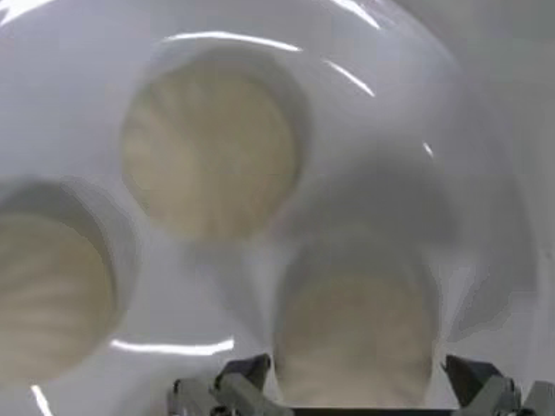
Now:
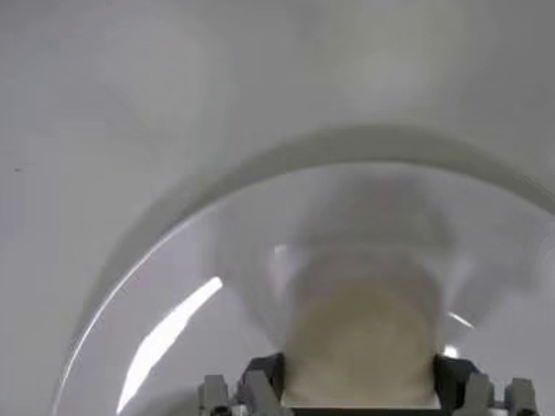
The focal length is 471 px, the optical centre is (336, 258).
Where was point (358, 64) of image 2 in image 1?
out of view
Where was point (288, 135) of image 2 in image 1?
out of view
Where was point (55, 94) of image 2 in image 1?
out of view
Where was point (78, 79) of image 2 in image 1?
out of view
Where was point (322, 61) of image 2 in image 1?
out of view
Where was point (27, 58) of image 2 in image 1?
out of view
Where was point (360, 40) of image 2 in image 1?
out of view
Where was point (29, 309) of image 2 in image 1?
out of view
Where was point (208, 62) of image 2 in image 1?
out of view
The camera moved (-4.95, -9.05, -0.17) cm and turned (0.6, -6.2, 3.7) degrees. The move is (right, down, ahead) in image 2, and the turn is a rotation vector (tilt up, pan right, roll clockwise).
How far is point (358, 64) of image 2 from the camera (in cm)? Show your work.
Same point in image 1: out of view, so can't triangulate
Depth by eye: about 23.4 cm
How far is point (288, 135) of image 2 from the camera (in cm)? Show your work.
Same point in image 1: out of view, so can't triangulate
Depth by eye: about 23.6 cm
